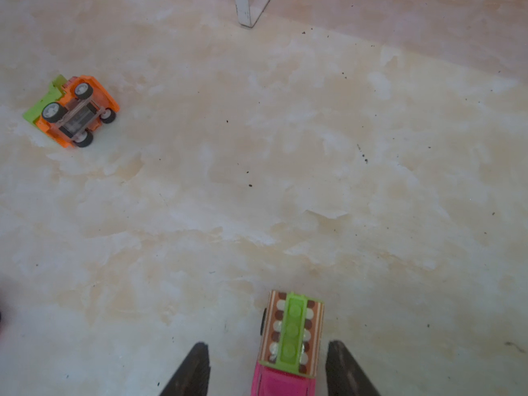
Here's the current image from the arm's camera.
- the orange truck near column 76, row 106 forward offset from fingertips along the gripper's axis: 130 millimeters.
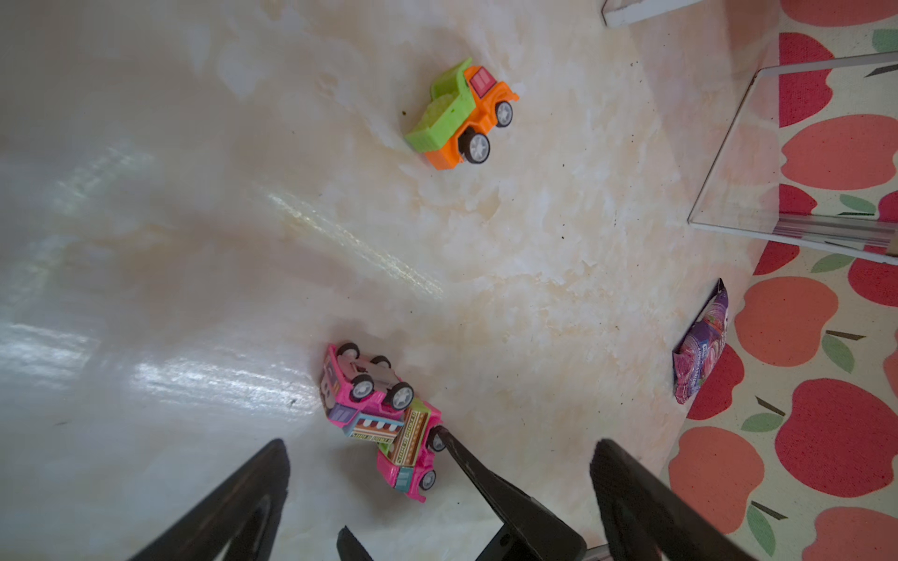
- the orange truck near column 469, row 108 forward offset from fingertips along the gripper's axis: 97 millimeters.
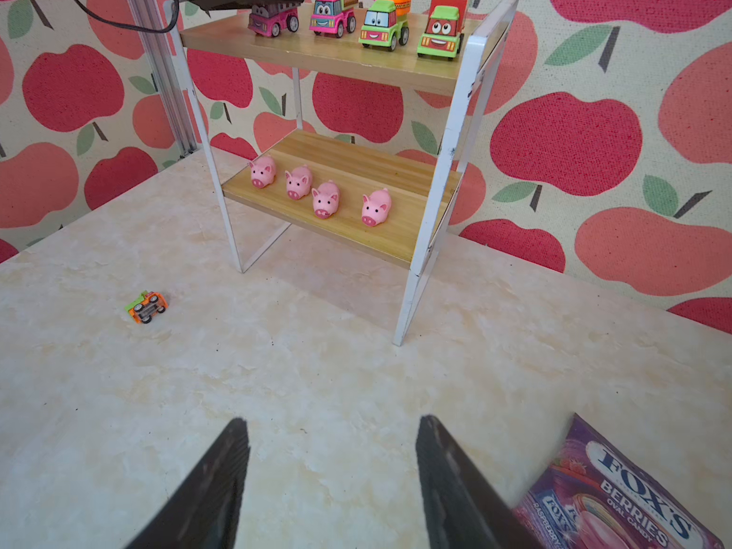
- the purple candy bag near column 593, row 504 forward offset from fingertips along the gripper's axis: 106 millimeters.
